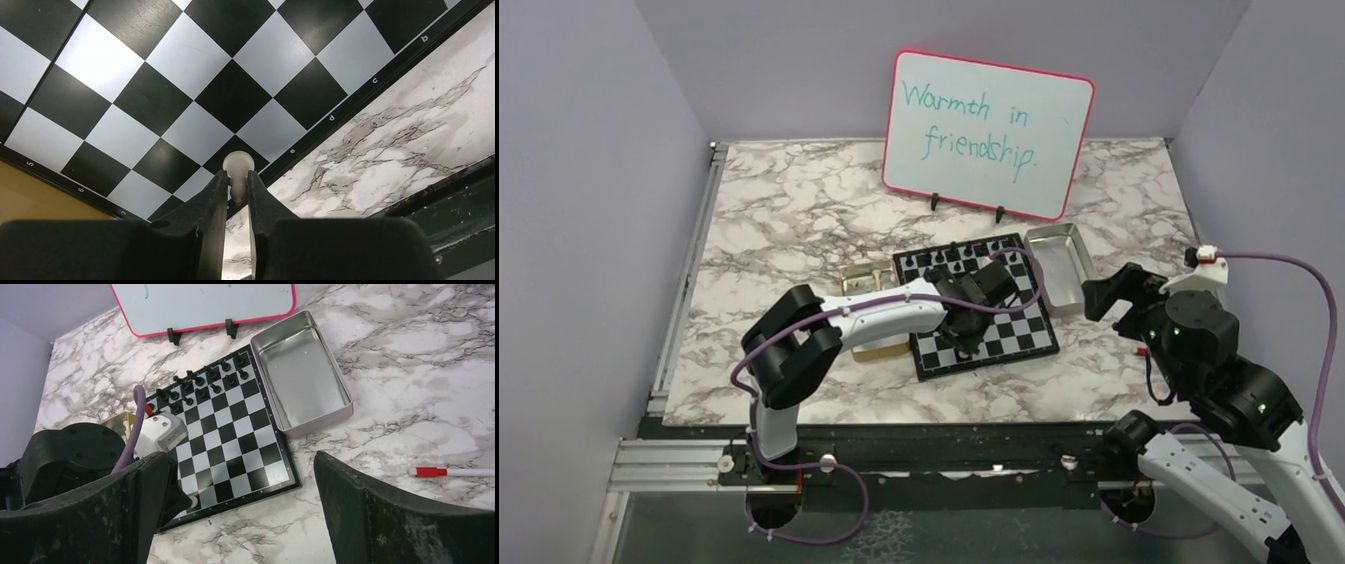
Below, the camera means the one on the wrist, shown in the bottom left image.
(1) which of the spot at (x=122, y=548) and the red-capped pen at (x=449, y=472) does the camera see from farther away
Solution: red-capped pen at (x=449, y=472)
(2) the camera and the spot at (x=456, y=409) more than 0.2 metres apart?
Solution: Yes.
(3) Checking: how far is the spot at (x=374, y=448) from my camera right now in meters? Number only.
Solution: 0.363
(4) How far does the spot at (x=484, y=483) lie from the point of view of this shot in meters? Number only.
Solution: 0.304
